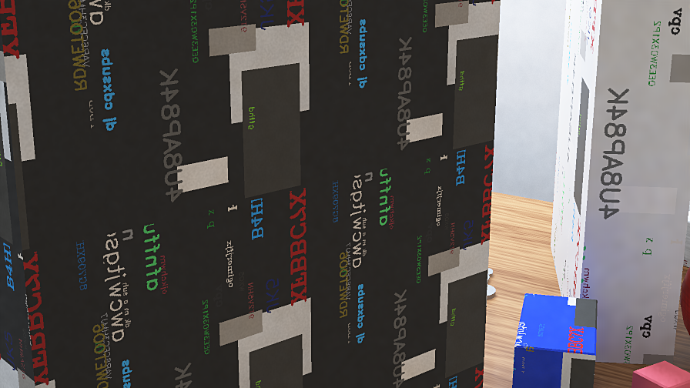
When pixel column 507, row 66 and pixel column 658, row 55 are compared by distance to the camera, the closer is pixel column 658, row 55.
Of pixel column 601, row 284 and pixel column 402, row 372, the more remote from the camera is pixel column 601, row 284.
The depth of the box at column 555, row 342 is 54.6 centimeters.
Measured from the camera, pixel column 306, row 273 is 35.6 centimeters away.
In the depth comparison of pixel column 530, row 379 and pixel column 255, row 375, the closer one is pixel column 255, row 375.
